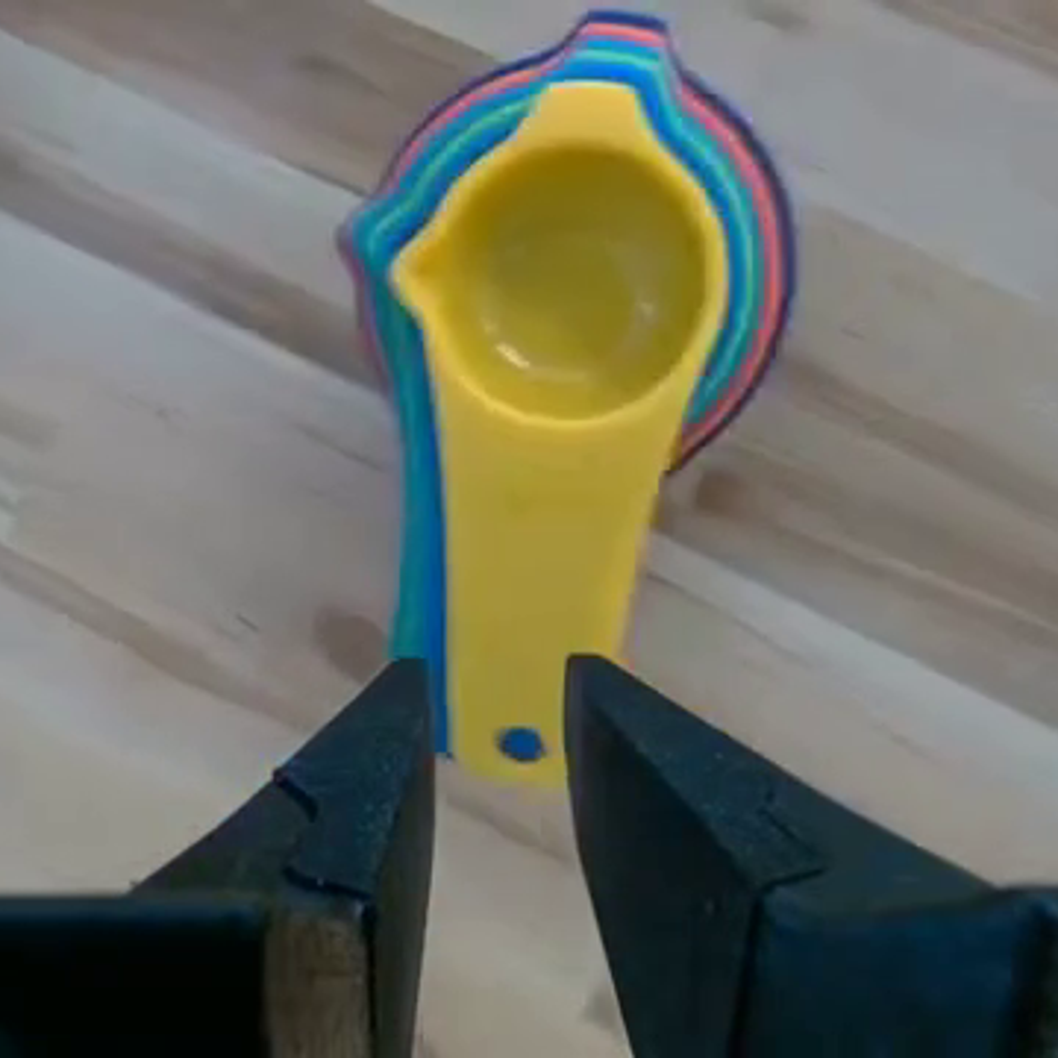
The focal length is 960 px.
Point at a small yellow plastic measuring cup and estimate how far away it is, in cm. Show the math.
Location: (559, 274)
Edges: (447, 644), (623, 87)
Span in pixels = sqrt((623 - 447)^2 + (644 - 87)^2) = 584 px
Physical span: about 10.9 cm
Depth = focal length * physical span / span in pixels = 960 * 10.9 / 584 = 17.9 cm
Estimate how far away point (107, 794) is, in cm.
29.2
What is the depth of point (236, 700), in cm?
27.8
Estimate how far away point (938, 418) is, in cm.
23.1
